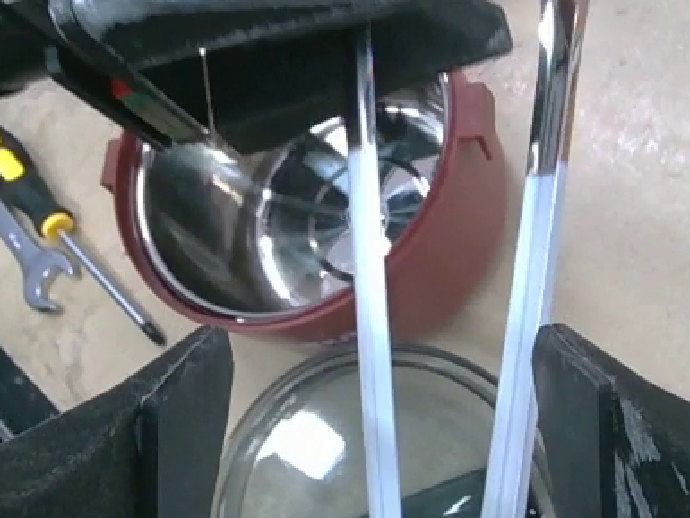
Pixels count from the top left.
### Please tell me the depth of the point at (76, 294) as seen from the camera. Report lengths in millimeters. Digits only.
438

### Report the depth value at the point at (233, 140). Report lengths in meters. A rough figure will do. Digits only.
0.21

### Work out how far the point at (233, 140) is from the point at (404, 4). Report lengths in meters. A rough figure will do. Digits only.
0.07

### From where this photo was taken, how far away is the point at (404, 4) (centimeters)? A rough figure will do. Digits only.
16

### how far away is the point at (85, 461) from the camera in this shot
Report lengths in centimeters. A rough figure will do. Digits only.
9

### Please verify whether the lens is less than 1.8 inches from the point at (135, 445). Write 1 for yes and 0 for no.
0

